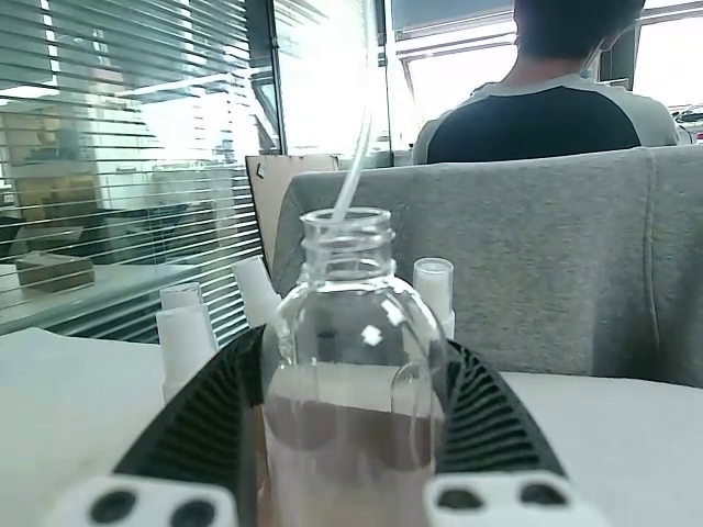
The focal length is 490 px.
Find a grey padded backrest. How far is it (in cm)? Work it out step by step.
Pixel: (571, 253)
Edge pixels: (528, 160), (528, 370)
Apparent size = 370 - 160 = 210 px
True size ≈ 21.9 cm
Depth = focal length * true size / apparent size = 490 * 21.9 / 210 = 51.1 cm
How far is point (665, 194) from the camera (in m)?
0.459
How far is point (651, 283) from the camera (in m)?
0.487
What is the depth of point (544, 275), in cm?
50.4
